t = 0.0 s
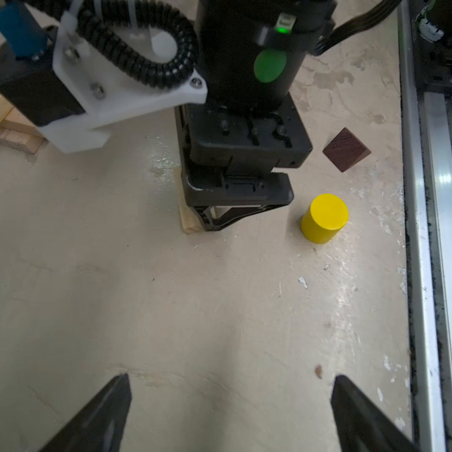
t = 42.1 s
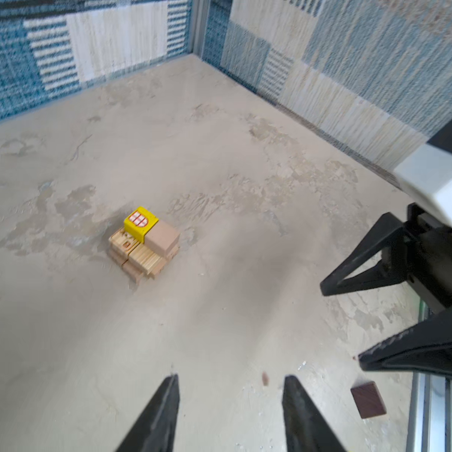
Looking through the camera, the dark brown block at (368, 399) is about 0.307 m away.
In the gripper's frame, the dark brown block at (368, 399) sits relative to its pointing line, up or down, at 0.234 m down.
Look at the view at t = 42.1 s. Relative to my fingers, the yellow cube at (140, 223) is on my left.
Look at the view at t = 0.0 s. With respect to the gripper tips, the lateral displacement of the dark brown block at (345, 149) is 0.114 m to the right.
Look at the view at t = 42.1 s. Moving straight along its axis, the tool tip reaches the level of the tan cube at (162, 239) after 0.194 m.
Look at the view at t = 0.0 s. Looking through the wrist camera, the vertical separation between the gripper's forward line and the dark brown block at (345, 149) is 0.033 m up.
